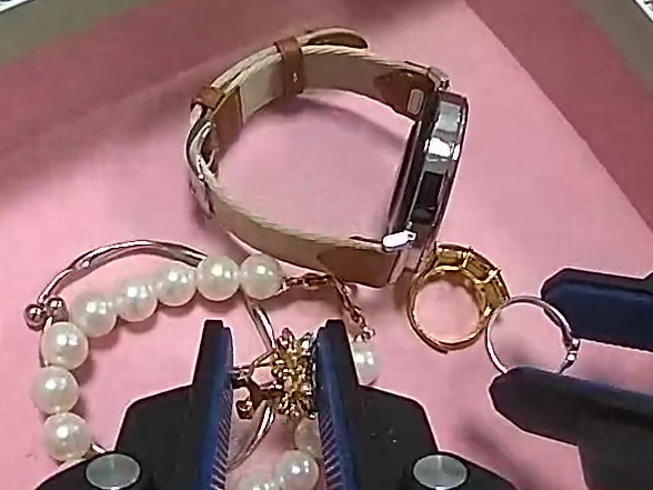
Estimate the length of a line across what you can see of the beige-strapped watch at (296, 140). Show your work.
True span ≈ 5.9 cm
Endpoints: (192, 108), (451, 188)
Span in the image = √((451 - 192)² + (188 - 108)²) = 271 px
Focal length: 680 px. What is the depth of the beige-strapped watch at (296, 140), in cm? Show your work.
Distance = focal length × true span / span in the image = 680 × 5.9 / 271 = 14.8 cm
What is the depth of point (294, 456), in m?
0.132
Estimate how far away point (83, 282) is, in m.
0.144
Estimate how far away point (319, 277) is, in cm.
15.0
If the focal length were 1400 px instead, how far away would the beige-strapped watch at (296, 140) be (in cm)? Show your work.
Distance = focal length × true span / span in the image = 1400 × 5.9 / 271 = 30.5 cm
